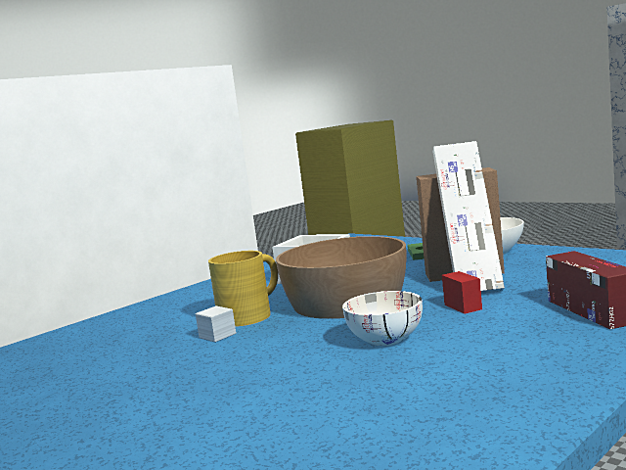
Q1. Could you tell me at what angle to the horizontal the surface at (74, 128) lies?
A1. 90 degrees

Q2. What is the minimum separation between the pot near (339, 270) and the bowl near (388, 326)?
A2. 1.6 inches

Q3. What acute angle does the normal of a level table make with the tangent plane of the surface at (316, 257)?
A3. 7 degrees

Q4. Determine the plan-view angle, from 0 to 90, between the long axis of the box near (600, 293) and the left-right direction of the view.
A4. 78 degrees

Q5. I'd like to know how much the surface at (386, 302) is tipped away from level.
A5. 81 degrees

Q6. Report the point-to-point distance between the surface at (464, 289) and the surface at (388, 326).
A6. 5.2 inches

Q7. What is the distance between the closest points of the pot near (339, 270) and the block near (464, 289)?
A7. 2.0 inches

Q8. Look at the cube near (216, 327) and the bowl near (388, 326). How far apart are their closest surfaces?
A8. 5.7 inches

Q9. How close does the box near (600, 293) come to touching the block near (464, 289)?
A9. 2.9 inches

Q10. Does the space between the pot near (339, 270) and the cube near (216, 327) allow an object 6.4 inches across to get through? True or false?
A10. false

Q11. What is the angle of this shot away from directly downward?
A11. 79 degrees

